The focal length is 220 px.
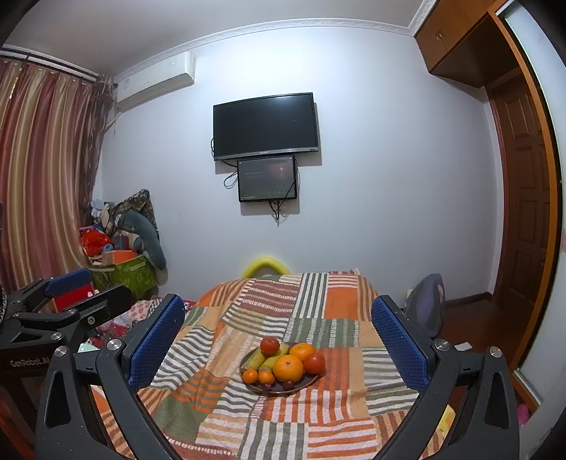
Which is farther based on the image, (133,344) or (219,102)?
(219,102)

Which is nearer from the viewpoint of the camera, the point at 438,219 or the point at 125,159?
the point at 438,219

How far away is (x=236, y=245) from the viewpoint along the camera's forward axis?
160.4cm

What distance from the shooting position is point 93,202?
154.7 cm

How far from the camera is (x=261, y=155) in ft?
4.713

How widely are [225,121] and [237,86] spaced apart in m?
0.350

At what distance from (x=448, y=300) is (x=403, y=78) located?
188.0 centimetres

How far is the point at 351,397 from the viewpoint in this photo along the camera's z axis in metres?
0.332

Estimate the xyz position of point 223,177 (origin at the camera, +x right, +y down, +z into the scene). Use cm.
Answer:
(-42.8, -38.0, 154.7)

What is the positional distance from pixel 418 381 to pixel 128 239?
6.217 ft

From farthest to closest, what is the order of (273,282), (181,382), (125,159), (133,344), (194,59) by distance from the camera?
(125,159) > (194,59) > (273,282) > (181,382) > (133,344)

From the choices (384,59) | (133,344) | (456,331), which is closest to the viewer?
(133,344)

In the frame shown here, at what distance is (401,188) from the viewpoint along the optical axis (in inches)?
55.81

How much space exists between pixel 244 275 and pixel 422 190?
1.468 m

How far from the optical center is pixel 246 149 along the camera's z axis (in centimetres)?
142.3

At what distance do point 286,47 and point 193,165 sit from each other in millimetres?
1223

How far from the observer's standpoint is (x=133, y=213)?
59.19 inches

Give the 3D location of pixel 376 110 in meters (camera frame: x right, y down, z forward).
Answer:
(0.681, -0.875, 1.359)

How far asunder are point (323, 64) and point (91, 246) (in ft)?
7.555

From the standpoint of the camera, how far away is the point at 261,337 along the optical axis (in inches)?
23.52

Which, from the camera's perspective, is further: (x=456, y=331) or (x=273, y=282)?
(x=456, y=331)

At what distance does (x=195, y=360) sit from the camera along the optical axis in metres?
0.477

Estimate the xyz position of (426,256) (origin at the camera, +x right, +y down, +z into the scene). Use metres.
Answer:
(1.105, 0.195, 1.458)
